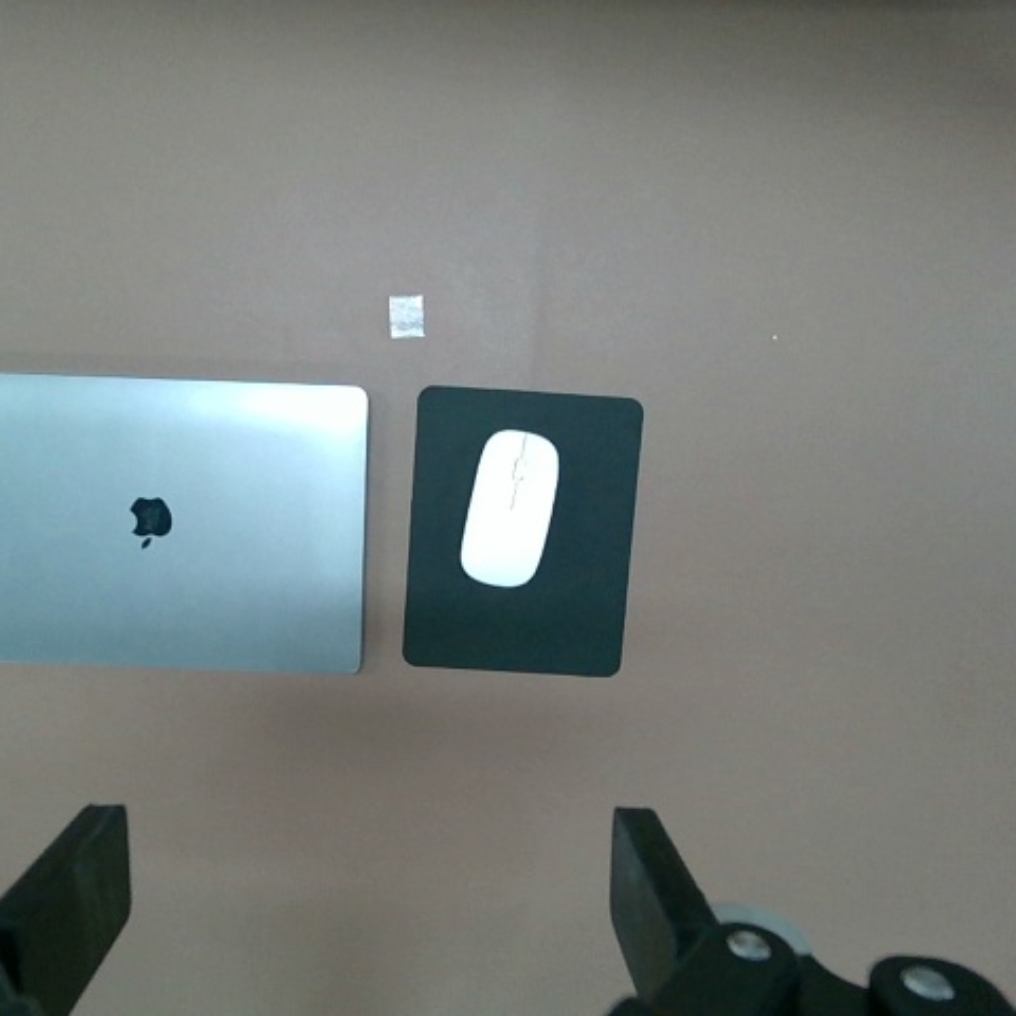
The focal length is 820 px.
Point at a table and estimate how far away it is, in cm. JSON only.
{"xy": [373, 849], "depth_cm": 63.4}
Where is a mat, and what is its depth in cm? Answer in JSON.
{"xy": [587, 614], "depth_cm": 61.2}
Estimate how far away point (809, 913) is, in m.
0.64
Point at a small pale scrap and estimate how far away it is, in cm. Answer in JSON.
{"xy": [411, 316], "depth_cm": 58.8}
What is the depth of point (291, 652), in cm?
60.9
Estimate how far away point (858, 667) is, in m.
0.62
